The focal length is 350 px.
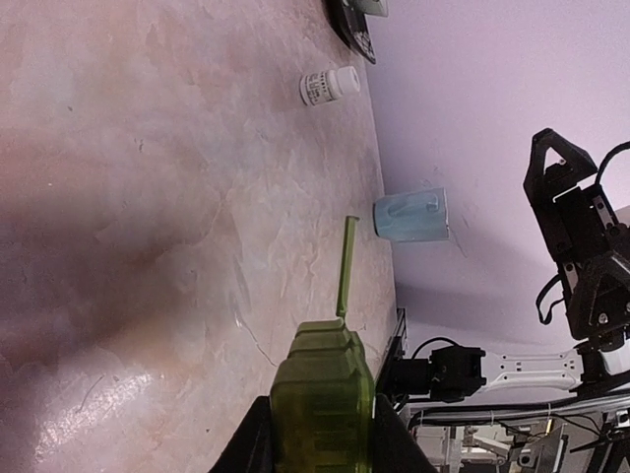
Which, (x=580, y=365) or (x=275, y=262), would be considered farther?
(x=580, y=365)

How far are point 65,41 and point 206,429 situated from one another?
0.593ft

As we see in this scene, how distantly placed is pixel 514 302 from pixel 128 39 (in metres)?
0.768

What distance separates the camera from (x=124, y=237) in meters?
0.121

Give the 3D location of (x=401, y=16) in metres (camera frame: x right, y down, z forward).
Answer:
(0.185, -0.482, 0.640)

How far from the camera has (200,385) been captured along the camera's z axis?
15.1 centimetres

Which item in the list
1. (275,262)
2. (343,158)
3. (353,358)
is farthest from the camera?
(343,158)

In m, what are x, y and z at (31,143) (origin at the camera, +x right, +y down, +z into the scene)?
(-0.092, -0.030, 0.084)

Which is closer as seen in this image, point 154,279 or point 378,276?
point 154,279

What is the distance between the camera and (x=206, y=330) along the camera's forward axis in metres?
0.161

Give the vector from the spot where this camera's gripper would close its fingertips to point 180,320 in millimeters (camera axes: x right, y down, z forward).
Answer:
(-62, -13, 51)

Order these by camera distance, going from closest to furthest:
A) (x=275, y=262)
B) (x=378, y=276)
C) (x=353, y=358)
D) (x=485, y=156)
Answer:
(x=353, y=358), (x=275, y=262), (x=378, y=276), (x=485, y=156)

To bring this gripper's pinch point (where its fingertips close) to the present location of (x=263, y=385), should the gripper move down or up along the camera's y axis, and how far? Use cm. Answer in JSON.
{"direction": "down", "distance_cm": 4.2}

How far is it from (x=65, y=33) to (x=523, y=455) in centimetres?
113.0

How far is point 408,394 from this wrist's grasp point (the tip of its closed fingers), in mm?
499

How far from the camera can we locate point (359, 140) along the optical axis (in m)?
0.497

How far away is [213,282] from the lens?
0.558 feet

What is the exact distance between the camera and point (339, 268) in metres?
0.355

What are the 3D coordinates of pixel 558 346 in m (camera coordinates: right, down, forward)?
(0.544, 0.245, 0.623)

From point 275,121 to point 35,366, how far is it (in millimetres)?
220

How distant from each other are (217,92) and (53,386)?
0.167 metres

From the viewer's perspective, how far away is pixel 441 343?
0.728 metres

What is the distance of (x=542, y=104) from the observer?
56.8 centimetres

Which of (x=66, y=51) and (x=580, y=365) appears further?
(x=580, y=365)

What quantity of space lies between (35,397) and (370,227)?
0.461 meters

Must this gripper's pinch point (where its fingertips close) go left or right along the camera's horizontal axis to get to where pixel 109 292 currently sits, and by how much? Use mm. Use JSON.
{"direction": "left", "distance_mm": 78}

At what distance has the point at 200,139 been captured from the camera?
0.168m
